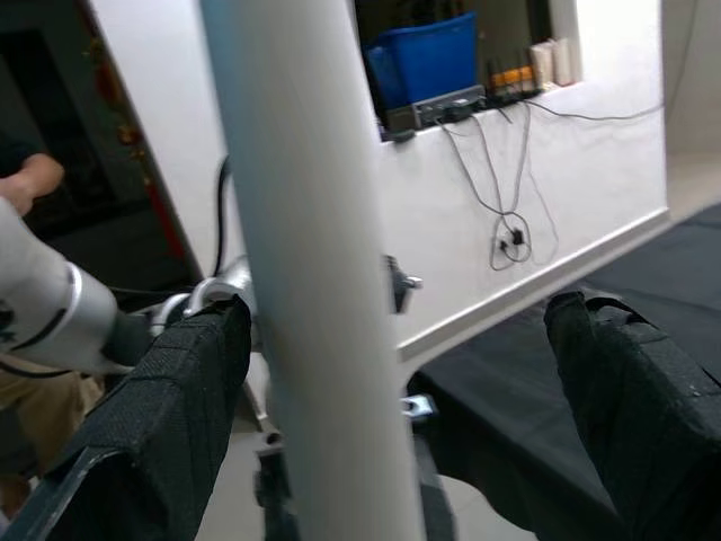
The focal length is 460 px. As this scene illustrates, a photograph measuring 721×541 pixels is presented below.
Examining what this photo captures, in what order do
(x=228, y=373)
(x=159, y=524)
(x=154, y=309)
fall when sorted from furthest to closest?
(x=154, y=309), (x=228, y=373), (x=159, y=524)

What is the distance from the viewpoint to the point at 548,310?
101mm

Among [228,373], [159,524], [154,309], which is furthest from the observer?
[154,309]

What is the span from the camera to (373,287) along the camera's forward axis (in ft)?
0.327

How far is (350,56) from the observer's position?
3.61 inches

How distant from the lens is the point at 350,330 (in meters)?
0.097

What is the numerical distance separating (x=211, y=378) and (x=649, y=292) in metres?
0.612

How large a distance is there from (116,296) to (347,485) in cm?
32.1

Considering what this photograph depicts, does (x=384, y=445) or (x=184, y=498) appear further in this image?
(x=384, y=445)

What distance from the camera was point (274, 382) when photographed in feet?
0.347

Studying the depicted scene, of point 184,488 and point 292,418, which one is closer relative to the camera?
point 184,488

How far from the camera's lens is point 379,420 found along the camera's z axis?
0.104 m

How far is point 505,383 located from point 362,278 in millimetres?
421

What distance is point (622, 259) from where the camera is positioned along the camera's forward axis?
0.660 metres

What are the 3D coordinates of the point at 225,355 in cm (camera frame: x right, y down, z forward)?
(-2.5, 1.7, 8.8)

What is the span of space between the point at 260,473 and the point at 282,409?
120 millimetres

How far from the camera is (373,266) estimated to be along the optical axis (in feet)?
0.327

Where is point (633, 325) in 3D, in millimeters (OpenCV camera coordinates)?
(49, 10, 81)

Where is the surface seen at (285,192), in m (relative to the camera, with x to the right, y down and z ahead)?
(-0.014, -0.015, 0.090)

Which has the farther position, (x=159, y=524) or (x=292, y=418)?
(x=292, y=418)

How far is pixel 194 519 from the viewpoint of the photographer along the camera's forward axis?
0.072 meters

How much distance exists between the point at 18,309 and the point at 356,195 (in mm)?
271
